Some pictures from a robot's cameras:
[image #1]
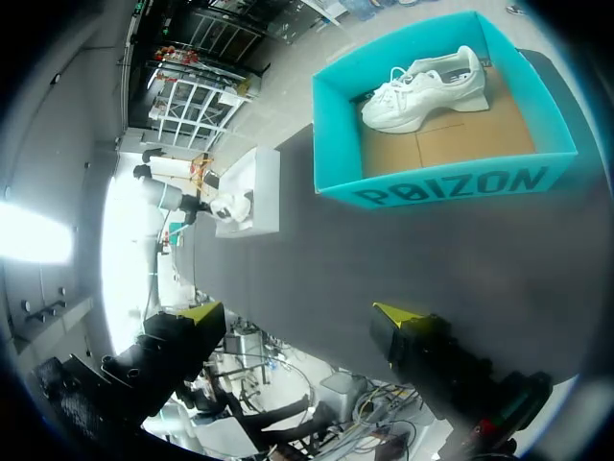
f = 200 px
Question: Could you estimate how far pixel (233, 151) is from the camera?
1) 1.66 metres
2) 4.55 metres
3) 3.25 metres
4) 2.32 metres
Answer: 3

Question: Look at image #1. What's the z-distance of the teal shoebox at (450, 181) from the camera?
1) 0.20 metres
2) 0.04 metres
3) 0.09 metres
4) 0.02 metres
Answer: 1

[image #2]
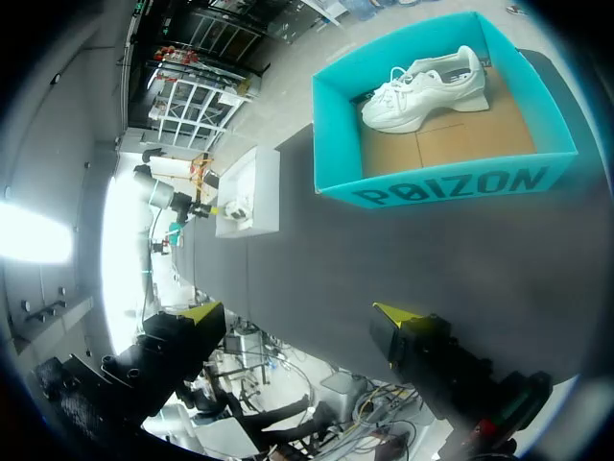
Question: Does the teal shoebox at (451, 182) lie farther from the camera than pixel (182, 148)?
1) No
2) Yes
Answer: 1

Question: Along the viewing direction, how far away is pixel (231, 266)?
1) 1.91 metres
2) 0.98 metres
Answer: 2

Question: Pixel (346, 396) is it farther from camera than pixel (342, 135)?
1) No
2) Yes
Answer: 2

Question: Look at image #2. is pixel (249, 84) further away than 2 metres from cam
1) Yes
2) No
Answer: 1

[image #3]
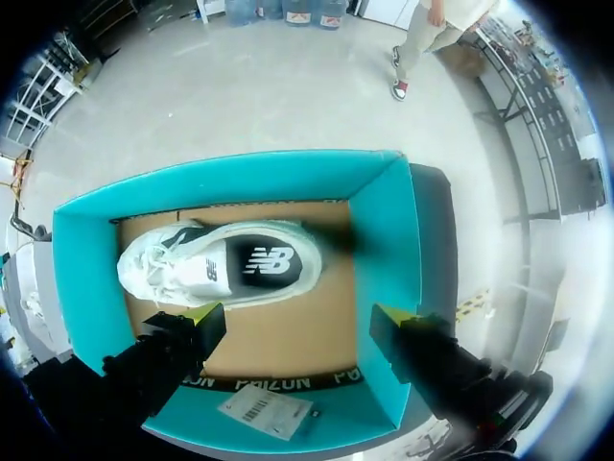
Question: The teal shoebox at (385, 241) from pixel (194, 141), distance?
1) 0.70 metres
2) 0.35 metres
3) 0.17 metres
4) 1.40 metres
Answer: 2

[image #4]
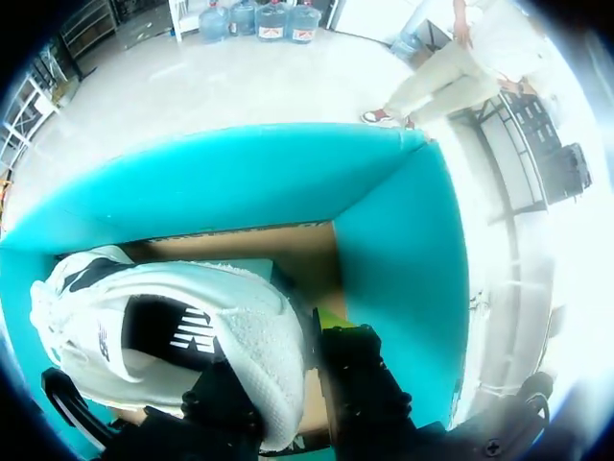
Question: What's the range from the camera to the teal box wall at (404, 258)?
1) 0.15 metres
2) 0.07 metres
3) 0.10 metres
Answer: 3

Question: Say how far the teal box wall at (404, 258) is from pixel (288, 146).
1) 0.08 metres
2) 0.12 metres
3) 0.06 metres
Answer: 1

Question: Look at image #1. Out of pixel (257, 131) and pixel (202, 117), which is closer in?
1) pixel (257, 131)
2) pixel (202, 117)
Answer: 1

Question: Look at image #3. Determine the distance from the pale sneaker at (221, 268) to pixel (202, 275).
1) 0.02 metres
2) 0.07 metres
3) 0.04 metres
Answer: 1

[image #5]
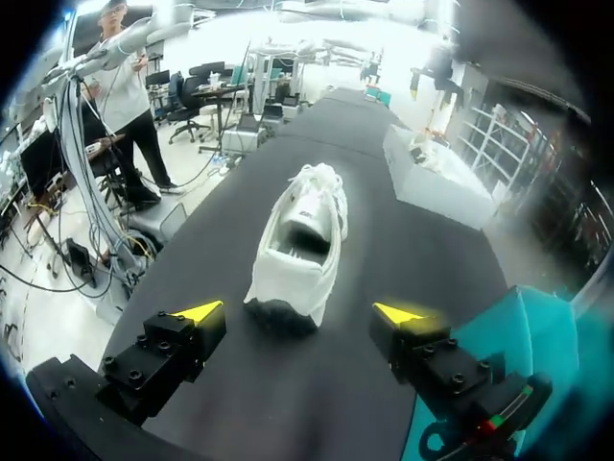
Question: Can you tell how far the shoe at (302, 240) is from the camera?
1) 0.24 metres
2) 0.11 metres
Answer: 1

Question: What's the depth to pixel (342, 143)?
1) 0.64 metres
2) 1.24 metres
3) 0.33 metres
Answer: 1

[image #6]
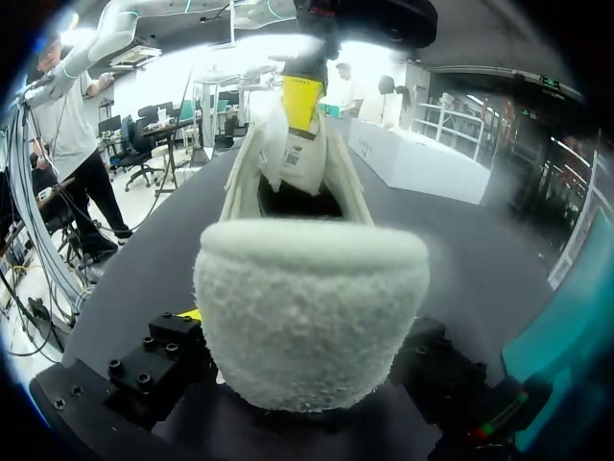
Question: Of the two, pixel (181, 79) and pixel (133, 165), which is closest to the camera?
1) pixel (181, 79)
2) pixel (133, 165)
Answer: 2

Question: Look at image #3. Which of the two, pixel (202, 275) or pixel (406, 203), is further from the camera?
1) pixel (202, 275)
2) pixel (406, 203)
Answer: 1

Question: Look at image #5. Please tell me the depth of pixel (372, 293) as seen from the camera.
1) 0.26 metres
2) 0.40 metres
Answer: 1

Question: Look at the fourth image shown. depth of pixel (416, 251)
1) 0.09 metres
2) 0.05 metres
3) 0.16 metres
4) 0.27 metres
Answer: 1

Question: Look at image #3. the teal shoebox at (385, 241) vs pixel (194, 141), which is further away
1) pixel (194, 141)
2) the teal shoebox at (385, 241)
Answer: 1

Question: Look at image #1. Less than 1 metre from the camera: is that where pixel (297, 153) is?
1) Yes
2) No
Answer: 1

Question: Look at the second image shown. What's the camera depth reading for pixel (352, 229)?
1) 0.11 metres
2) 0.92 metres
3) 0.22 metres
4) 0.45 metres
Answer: 4

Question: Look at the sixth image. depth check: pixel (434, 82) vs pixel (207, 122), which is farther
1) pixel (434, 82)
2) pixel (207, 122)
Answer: 1

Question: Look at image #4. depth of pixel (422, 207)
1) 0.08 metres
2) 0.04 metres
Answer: 1

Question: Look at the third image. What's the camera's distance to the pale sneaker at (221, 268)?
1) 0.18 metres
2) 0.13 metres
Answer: 1

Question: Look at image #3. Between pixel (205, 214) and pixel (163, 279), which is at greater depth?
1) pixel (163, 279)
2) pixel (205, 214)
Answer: 2

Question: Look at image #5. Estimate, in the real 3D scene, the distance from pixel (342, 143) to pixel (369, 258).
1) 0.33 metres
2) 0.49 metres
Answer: 2

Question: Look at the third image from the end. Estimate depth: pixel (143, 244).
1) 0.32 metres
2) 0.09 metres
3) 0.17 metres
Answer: 3

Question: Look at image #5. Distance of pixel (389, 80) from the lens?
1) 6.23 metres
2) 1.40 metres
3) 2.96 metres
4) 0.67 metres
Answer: 3

